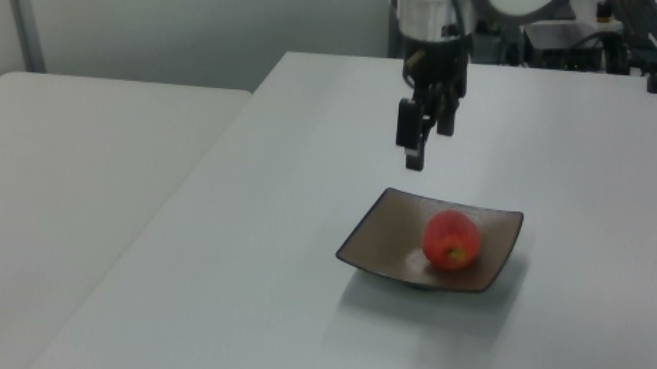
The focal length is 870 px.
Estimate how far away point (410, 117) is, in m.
1.017
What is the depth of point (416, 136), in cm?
102.7
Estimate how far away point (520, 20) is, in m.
0.853
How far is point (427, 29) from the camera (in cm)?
96.6
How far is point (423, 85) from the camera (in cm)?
101.9
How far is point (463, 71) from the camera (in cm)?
101.8
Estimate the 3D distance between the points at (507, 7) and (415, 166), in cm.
26.7
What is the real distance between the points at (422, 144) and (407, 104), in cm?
6.0
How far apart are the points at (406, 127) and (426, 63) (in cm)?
7.6
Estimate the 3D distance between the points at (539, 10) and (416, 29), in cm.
16.4
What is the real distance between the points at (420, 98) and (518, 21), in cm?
17.9
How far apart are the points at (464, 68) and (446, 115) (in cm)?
11.0
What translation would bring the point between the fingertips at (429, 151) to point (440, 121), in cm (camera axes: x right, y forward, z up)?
1.9, 1.7, 4.2
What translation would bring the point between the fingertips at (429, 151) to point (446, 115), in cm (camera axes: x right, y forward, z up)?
2.4, 0.7, 4.7
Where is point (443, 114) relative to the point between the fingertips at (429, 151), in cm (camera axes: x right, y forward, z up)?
2.0, 0.8, 4.9
